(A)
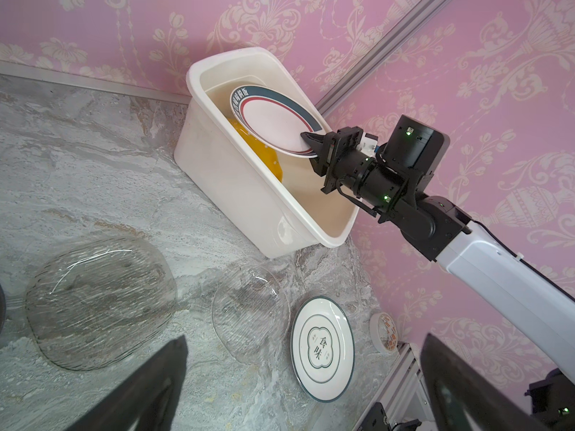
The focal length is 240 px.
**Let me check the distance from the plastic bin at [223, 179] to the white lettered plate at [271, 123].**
127 mm

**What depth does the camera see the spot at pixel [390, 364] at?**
623 mm

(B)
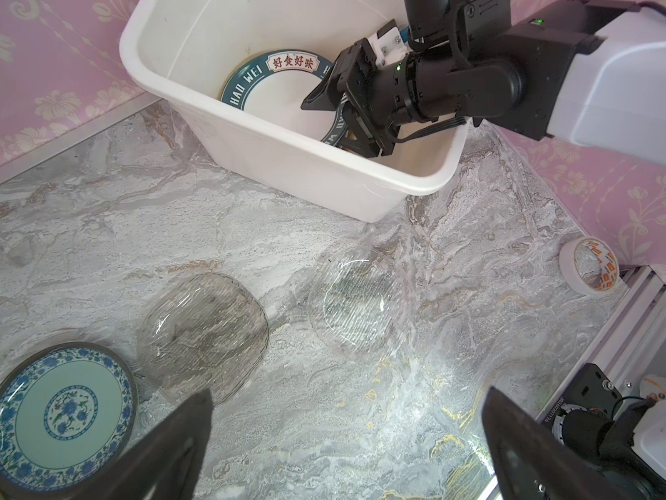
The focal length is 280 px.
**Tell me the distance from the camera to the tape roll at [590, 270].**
446 mm

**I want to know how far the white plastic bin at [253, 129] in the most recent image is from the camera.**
253 mm

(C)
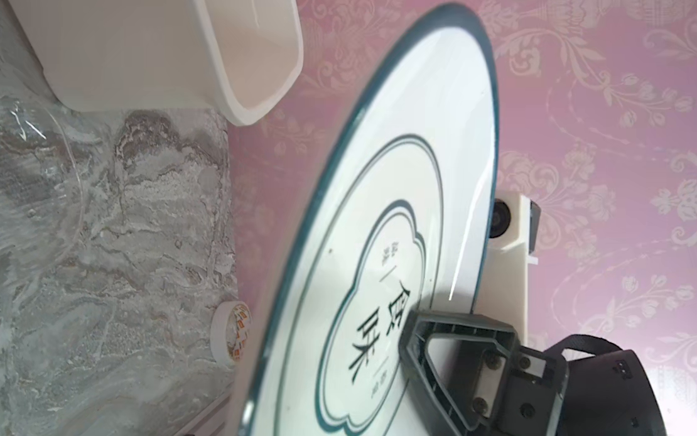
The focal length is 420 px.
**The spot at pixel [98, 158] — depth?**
443 mm

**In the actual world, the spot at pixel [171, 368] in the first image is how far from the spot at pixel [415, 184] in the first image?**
310 mm

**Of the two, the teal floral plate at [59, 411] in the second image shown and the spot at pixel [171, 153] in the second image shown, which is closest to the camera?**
The teal floral plate at [59, 411] in the second image shown

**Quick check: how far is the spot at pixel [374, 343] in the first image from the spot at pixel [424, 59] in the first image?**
678 mm

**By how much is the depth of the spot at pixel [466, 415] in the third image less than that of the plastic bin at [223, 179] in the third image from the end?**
214 mm

